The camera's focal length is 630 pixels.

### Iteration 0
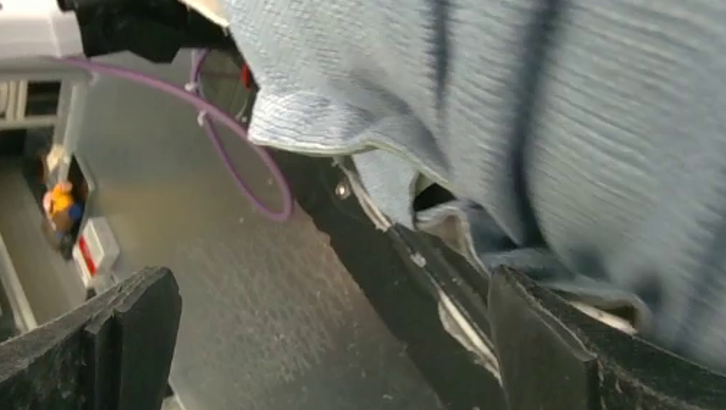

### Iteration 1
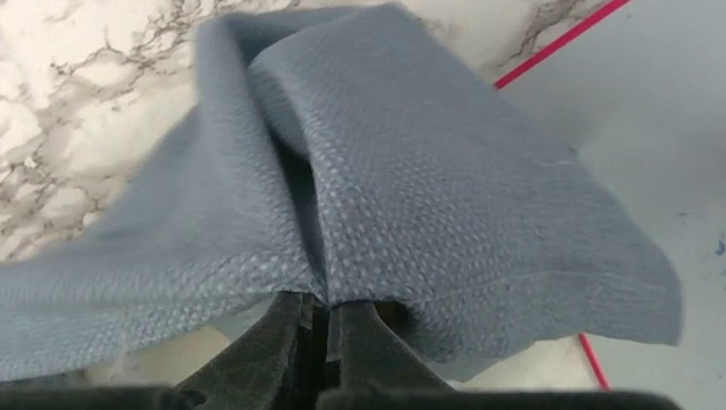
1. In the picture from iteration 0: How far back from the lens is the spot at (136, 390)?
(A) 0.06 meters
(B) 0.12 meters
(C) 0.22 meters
B
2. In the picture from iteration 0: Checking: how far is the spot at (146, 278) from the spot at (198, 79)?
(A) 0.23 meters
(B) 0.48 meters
B
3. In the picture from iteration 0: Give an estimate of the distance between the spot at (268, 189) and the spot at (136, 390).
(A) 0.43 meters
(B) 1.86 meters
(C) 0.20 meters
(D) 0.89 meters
A
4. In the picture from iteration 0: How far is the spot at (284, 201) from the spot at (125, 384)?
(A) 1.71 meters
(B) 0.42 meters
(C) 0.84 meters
B
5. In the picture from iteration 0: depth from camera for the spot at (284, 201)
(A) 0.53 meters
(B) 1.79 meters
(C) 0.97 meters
A
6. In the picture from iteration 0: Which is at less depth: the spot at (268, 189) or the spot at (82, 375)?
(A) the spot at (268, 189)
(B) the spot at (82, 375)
B
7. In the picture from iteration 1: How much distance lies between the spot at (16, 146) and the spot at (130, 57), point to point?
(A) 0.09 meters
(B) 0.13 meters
B
